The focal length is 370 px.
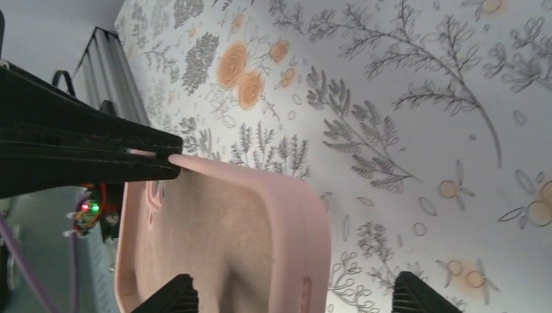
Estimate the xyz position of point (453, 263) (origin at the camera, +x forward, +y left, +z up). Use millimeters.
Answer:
(155, -78, -47)

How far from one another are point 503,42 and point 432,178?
69 mm

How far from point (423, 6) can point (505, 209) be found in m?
0.114

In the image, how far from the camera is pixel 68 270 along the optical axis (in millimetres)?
472

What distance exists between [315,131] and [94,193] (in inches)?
12.36

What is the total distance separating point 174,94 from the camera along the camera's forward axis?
1.259 feet

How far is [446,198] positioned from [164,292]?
5.22 inches

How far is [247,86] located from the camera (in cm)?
29.4

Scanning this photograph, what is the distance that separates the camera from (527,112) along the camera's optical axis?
147 mm

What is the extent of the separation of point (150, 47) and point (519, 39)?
40.9cm

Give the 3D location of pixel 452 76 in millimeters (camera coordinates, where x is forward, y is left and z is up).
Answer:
(174, -86, 39)

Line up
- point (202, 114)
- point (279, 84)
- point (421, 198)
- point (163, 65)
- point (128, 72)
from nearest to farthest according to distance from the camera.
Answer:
point (421, 198) → point (279, 84) → point (202, 114) → point (163, 65) → point (128, 72)

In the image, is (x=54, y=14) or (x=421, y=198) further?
(x=54, y=14)

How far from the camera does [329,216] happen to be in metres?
0.209

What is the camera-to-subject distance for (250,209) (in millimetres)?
82

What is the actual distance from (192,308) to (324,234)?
0.046m

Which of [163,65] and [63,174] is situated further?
[163,65]

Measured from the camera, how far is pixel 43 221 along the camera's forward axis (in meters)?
0.611

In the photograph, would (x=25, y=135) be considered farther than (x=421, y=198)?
No

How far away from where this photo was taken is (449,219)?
16.1cm

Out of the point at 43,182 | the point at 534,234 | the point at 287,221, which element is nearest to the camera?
the point at 287,221

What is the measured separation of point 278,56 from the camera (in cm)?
27.4

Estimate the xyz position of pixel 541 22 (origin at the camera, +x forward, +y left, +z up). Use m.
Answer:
(0.151, -0.113, 0.057)
